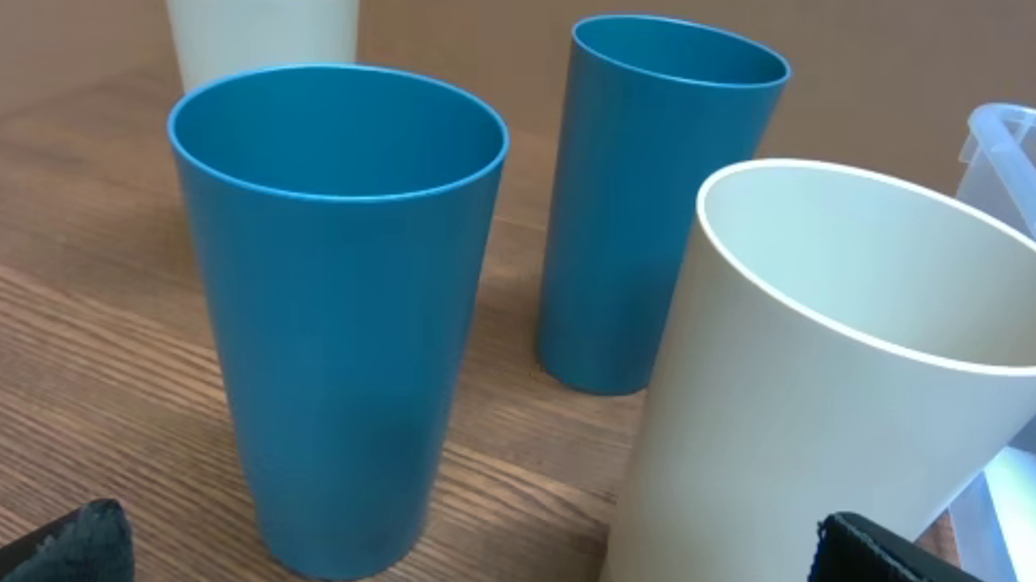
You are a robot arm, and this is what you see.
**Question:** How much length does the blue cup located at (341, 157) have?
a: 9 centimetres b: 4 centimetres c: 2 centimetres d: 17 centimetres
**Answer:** d

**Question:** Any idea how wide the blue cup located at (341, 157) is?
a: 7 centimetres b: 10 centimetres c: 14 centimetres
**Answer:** a

